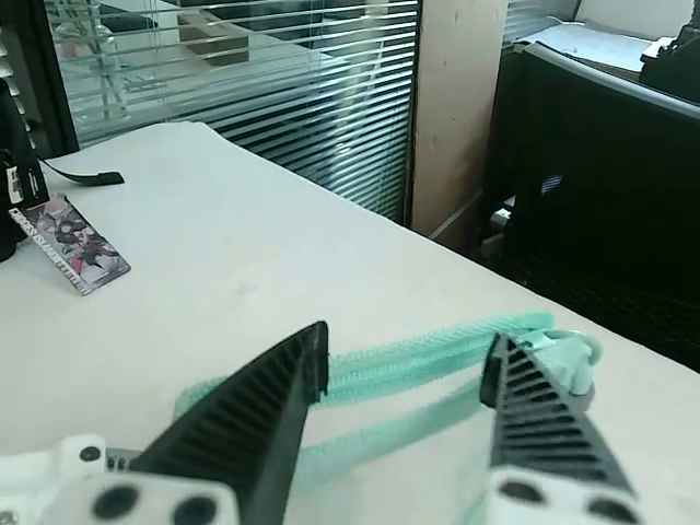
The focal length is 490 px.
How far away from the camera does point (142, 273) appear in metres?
0.446

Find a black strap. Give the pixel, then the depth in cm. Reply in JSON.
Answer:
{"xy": [100, 178], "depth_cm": 53.7}

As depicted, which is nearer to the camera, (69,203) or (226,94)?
(69,203)

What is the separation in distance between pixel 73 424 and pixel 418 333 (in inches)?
10.44

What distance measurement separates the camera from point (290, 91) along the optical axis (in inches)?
38.66

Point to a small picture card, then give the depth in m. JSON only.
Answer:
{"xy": [71, 244], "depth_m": 0.437}

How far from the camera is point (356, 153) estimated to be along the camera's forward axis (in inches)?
48.24

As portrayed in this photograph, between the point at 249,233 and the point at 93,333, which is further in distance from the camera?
the point at 249,233

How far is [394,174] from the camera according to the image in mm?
1396

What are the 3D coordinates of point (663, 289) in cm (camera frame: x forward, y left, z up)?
(68.8, -42.0, -3.7)

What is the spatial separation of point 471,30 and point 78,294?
1.047m

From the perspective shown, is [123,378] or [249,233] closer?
[123,378]

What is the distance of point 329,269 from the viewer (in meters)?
0.484

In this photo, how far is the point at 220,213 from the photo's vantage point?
1.747 feet

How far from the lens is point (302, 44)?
0.958 metres

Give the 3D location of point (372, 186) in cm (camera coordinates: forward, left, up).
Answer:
(134.0, -3.2, 20.8)

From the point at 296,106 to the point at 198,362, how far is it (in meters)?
0.747

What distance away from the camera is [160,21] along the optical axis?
724 millimetres

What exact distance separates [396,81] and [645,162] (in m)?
0.739
